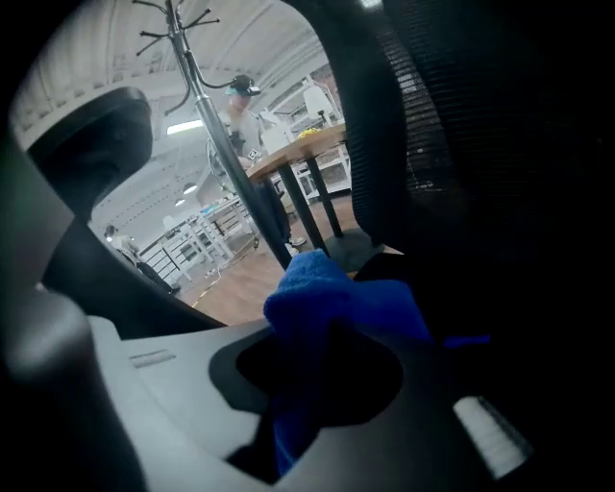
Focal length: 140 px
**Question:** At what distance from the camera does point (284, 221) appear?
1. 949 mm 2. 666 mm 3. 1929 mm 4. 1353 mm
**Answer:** 4. 1353 mm

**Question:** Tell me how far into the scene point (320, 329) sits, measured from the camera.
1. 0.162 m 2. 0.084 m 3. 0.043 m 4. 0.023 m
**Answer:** 2. 0.084 m

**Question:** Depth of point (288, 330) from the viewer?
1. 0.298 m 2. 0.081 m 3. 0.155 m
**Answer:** 2. 0.081 m

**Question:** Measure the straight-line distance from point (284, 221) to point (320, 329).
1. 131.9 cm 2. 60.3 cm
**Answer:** 1. 131.9 cm

